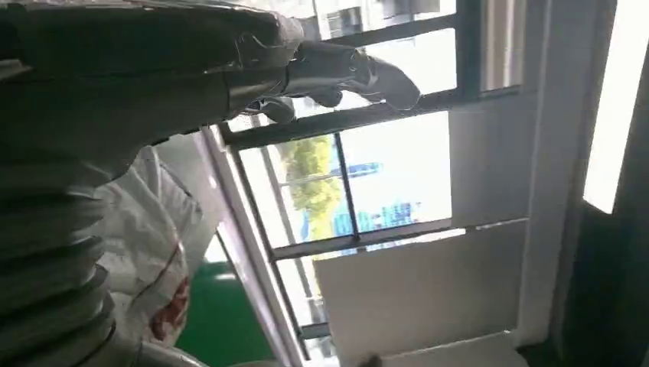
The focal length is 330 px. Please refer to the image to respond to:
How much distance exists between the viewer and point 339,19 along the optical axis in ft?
7.26

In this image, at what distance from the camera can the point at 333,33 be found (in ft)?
7.35
